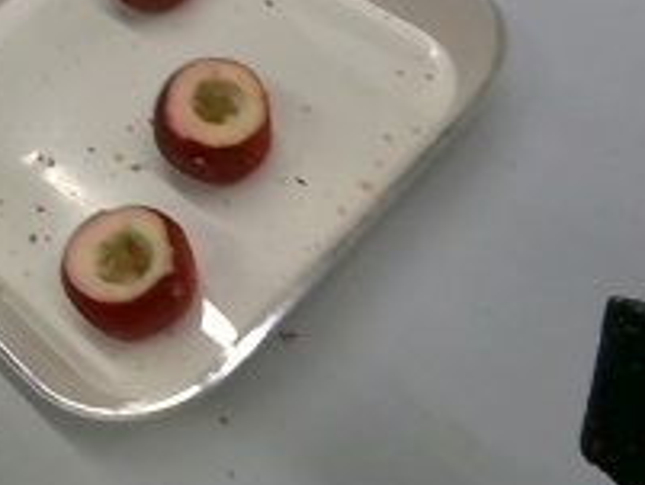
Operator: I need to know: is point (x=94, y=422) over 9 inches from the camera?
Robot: Nope
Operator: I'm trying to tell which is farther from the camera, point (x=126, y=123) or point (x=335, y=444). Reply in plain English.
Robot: For point (x=126, y=123) versus point (x=335, y=444), the deeper object is point (x=126, y=123).
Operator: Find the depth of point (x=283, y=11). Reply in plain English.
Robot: From the viewpoint of this photo, point (x=283, y=11) is 8.3 inches away.
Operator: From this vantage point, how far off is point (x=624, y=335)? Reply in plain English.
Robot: The camera is separated from point (x=624, y=335) by 3.6 inches.
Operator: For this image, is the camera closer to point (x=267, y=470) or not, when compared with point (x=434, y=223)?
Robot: Yep
